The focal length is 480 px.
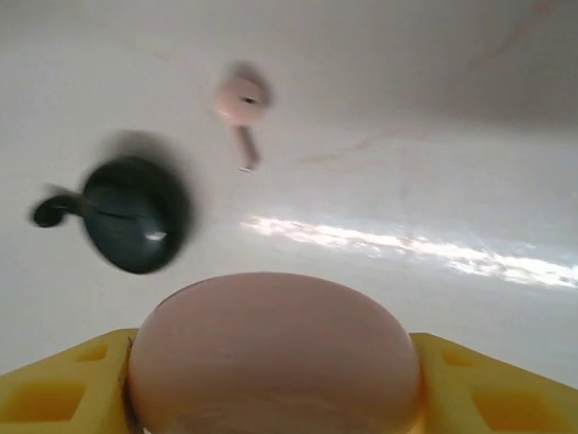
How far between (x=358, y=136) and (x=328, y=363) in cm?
9.6

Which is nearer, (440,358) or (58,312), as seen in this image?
(440,358)

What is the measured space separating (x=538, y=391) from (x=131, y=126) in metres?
0.165

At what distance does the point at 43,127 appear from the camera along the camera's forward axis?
0.209 metres

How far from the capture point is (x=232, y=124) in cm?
16.9

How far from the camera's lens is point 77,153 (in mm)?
207

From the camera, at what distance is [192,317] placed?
0.238 ft

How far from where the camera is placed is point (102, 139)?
0.650 ft

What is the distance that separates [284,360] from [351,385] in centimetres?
1.0

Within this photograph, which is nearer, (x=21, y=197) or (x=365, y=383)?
(x=365, y=383)

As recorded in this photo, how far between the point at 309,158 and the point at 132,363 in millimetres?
103

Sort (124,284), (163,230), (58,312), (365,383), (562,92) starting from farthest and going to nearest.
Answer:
(58,312), (124,284), (163,230), (562,92), (365,383)

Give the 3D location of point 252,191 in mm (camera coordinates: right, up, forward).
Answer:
(-14, 10, 178)

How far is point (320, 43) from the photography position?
0.145m

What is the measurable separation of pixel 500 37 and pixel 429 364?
91mm

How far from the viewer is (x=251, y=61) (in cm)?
15.7

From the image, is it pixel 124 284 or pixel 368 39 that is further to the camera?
pixel 124 284

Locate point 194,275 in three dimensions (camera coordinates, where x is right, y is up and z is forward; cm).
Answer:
(-4.1, -2.5, 20.7)

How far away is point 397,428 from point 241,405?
2.4cm

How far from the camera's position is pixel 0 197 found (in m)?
0.243

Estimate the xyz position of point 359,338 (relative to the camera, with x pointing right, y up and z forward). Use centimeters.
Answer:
(1.0, -1.8, 7.2)

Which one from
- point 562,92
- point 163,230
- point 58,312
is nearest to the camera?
point 562,92

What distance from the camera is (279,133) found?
164mm
